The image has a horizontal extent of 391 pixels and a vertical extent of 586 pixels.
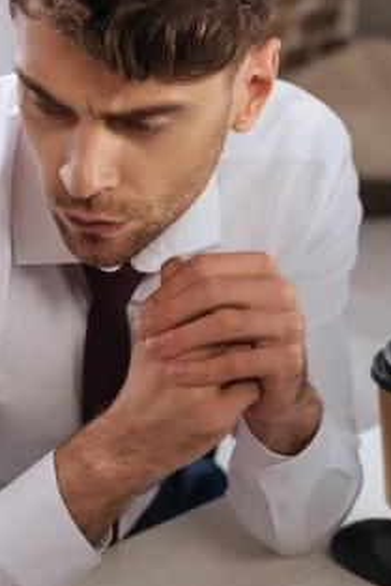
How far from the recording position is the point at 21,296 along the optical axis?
128 cm

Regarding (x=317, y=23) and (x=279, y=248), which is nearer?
(x=279, y=248)

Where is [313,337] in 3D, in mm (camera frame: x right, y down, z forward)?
(114, 44, 1396)

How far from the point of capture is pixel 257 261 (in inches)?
44.3

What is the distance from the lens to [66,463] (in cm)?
117

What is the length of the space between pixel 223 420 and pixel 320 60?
2.46 m

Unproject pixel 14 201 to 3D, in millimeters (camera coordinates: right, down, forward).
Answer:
(-162, -82, 1275)

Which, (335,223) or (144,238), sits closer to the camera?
(144,238)

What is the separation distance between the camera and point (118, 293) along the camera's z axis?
4.24 feet

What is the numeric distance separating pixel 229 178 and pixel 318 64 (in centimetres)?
213

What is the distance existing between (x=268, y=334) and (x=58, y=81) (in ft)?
0.84

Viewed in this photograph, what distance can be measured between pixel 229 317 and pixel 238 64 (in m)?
0.21

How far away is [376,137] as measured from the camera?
3350 millimetres

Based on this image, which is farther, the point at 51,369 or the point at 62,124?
the point at 51,369

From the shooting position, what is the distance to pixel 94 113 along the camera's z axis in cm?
108

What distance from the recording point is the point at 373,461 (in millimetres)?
1401

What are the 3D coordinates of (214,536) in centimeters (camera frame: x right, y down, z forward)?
(2, 22, 130)

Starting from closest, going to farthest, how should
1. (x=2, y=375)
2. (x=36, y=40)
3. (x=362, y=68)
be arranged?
(x=36, y=40), (x=2, y=375), (x=362, y=68)

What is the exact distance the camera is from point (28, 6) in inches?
42.6

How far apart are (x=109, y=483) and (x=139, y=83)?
0.33 m

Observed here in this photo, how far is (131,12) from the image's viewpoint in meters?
1.04

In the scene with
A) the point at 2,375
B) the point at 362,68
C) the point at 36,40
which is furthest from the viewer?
the point at 362,68

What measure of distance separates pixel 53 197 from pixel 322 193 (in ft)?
1.22
